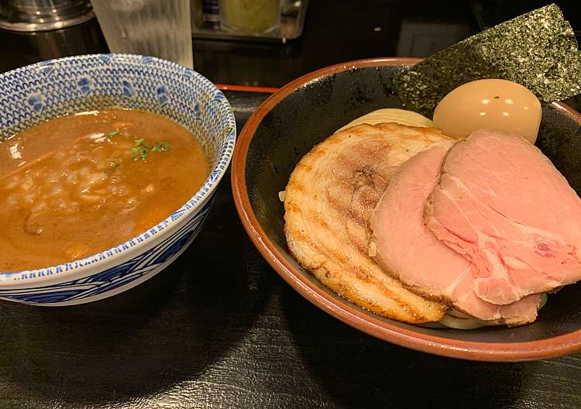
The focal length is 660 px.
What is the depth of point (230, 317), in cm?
32.0
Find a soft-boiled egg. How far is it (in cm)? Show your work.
Position in the image: (489, 109)
Edges: (434, 111), (540, 109)
Apparent size = √((540 − 434)² + (111 − 109)²) = 106 px
Actual size ≈ 5.7 cm
Depth = focal length × actual size ÷ apparent size = 660 × 5.7 ÷ 106 = 35.5 cm
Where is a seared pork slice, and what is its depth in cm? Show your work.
Position in the image: (346, 215)
Edges: (345, 130), (363, 307)
Apparent size = √((363 − 345)² + (307 − 130)²) = 178 px
Actual size ≈ 8.5 cm
Depth = focal length × actual size ÷ apparent size = 660 × 8.5 ÷ 178 = 31.5 cm
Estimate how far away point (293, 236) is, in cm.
30.7
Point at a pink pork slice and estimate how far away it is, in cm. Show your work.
Position in the image: (427, 249)
Edges: (388, 186), (489, 322)
Apparent size = √((489 − 388)² + (322 − 186)²) = 169 px
Actual size ≈ 7.6 cm
Depth = focal length × actual size ÷ apparent size = 660 × 7.6 ÷ 169 = 29.7 cm
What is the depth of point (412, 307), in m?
0.286
